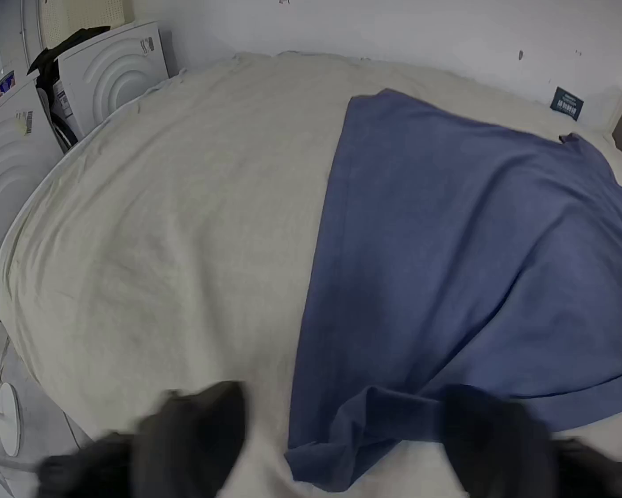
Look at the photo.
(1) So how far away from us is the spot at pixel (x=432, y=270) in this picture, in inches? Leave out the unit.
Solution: 7
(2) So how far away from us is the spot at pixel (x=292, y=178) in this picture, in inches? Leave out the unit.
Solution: 10
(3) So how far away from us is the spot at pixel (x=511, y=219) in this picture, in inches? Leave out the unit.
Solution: 8
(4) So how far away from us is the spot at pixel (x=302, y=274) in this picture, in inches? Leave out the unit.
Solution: 7
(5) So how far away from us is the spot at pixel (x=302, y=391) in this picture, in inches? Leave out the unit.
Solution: 5
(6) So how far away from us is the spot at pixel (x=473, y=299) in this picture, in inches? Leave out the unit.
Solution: 6
